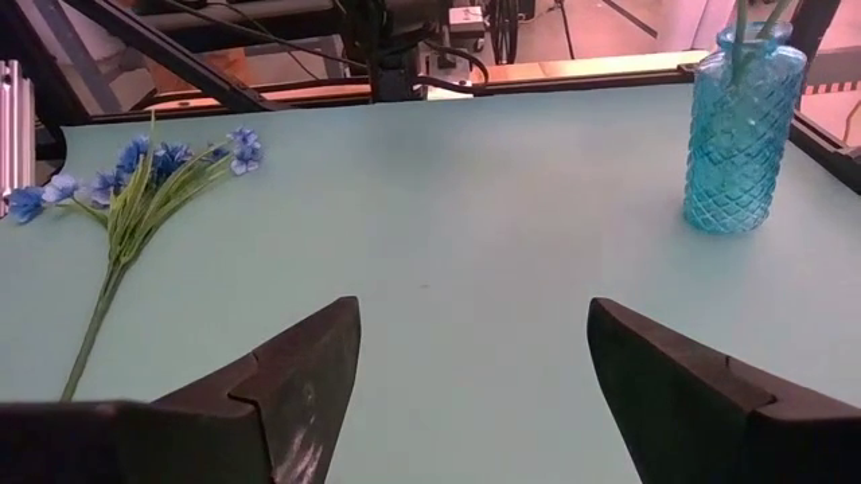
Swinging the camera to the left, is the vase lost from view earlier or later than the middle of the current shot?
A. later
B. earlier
B. earlier
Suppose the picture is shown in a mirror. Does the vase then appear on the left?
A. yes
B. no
A. yes
